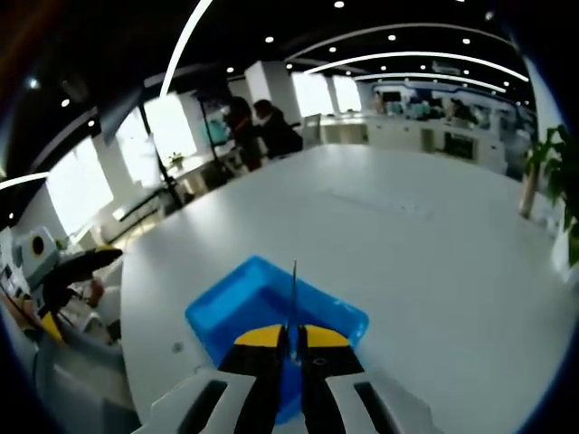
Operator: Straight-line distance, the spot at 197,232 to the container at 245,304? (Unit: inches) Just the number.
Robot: 12.0
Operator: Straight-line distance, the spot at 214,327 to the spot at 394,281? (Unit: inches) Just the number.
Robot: 9.8
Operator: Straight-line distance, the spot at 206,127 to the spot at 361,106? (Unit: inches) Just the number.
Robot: 224.7
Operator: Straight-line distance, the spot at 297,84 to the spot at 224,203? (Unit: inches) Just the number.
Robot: 187.3
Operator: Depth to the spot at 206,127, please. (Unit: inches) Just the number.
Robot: 60.7
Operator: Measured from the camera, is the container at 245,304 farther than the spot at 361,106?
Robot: No
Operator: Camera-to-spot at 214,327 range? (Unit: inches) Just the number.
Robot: 8.6
